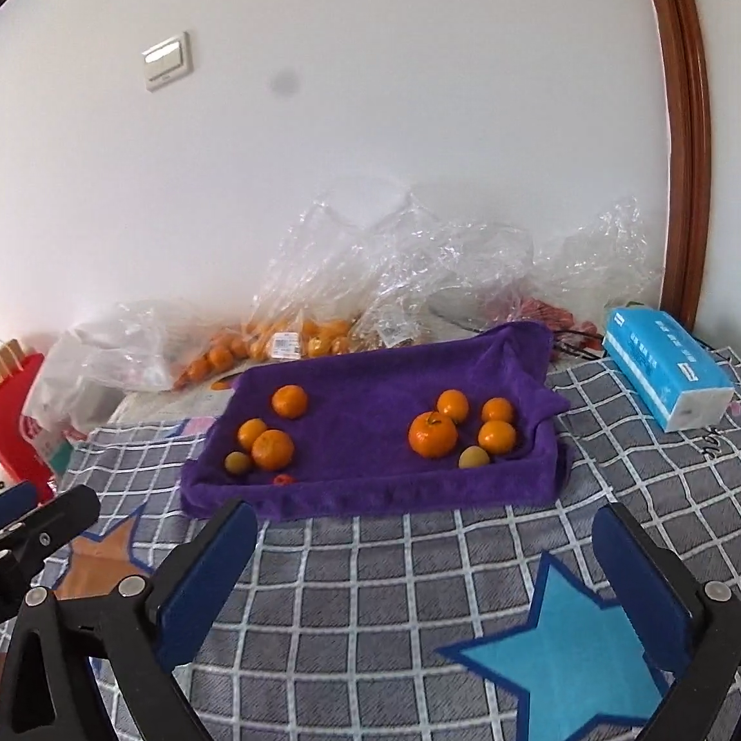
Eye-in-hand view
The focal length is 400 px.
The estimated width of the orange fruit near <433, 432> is 4cm.
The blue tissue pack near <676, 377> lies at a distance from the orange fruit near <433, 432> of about 24cm.
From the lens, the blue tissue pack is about 32cm away.
